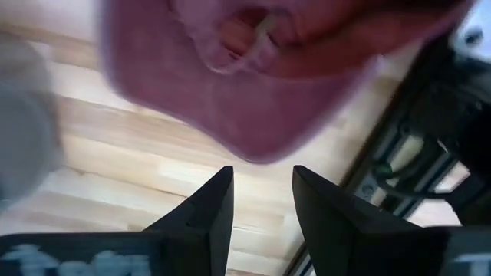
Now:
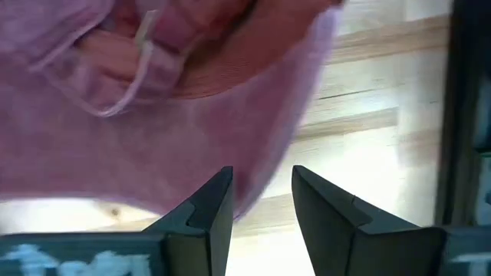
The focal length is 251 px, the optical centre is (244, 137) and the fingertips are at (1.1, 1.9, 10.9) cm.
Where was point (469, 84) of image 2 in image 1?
[388, 124]
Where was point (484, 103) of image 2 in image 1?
[387, 140]
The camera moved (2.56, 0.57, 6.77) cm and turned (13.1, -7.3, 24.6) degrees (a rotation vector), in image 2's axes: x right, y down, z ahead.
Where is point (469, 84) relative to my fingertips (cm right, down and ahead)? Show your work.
In image 1: (388, 124)
Lens distortion: small
Without the rotation = (388, 124) rotated by (-13.1, 7.3, -24.6) degrees = (423, 111)
Shift in x = 423 - 469 = -46 px
Pixels from centre = 423 - 244 = 179 px
Depth = (focal length × move right - pixels from centre × move ahead) / shift = (251 × 2.56 - 179 × 6.77) / (-46) = (642.56 - 1211.83) / (-46) = -569.27 / (-46) = 12.4 cm
Right of the camera ≈ 11.3 cm
Down from the camera ≈ -2.6 cm
Offset = (right, down, depth) - fingertips = (11.3, -2.6, 12.4) - (1.1, 1.9, 10.9) = (10.2, -4.5, 1.5) cm
If I closed now, would that point be between the fingertips? no
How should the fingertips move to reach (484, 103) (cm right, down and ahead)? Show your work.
In image 1: (387, 140)
Lens distortion: small
Without the rotation = (387, 140) rotated by (-13.1, 7.3, -24.6) degrees = (432, 126)
Shift in x = 432 - 484 = -52 px
Pixels from centre = 432 - 244 = 188 px
Depth = (focal length × move right - pixels from centre × move ahead) / shift = (251 × 2.56 - 188 × 6.77) / (-52) = (642.56 - 1272.76) / (-52) = -630.2 / (-52) = 12.1 cm
Right of the camera ≈ 11.8 cm
Down from the camera ≈ -1.6 cm
Offset = (right, down, depth) - fingertips = (11.8, -1.6, 12.1) - (1.1, 1.9, 10.9) = (10.7, -3.5, 1.2) cm
If I closed now, would that point be between the fingertips? no
